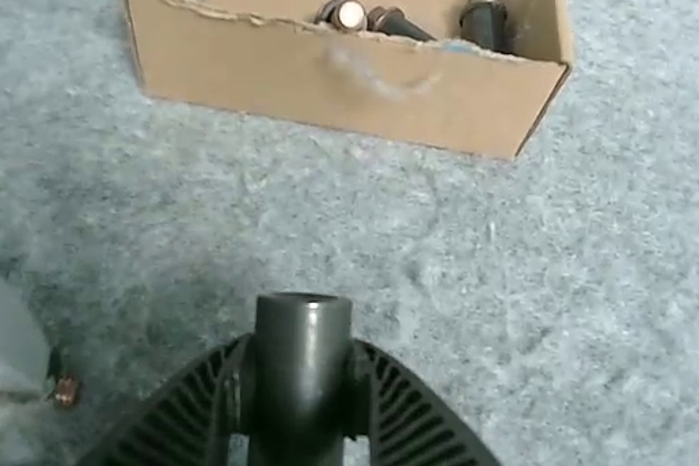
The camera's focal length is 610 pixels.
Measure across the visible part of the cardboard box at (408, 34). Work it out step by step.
Real span ≈ 15.1 cm
Opposite edges: (132, 34), (570, 34)
Span in the image = 570 − 132 = 438 px
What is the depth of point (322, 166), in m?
0.230
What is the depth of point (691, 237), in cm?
23.5
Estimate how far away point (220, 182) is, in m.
0.220
